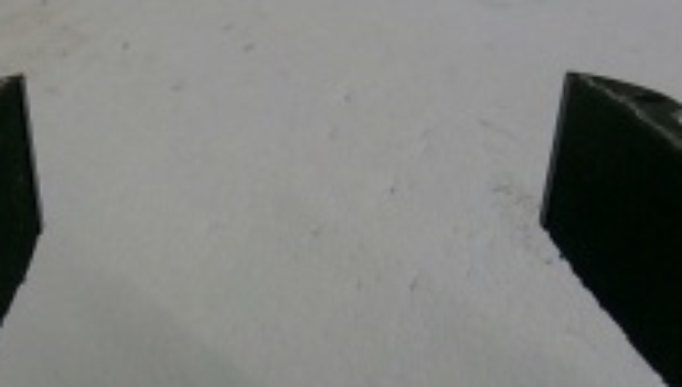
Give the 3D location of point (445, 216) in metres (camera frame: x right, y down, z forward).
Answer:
(0.028, 0.006, 0.205)

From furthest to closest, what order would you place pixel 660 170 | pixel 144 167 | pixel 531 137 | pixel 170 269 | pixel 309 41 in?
pixel 309 41
pixel 531 137
pixel 144 167
pixel 170 269
pixel 660 170

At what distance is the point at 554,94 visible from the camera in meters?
0.247

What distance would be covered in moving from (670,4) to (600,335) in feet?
0.539

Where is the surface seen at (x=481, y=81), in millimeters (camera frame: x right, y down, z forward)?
(46, -38, 249)

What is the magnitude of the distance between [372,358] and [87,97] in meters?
0.126

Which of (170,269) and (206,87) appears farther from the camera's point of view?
(206,87)

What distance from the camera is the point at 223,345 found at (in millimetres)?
170

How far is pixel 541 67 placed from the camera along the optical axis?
0.840 ft

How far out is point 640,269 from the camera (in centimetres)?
9.7

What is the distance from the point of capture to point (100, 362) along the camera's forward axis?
163mm

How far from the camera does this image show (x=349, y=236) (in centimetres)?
19.7

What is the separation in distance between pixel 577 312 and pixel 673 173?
4.09 inches

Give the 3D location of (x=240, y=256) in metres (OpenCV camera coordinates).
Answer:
(-0.027, 0.016, 0.188)

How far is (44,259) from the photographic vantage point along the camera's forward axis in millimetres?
181

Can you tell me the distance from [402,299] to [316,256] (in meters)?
0.024

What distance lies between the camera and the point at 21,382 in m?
0.158

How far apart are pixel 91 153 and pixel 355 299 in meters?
0.091

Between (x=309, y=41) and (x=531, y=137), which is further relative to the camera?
(x=309, y=41)

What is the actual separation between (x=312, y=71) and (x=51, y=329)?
0.405ft

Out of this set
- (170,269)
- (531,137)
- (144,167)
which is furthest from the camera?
(531,137)

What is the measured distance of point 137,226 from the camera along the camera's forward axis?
19.2cm

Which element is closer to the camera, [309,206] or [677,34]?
[309,206]
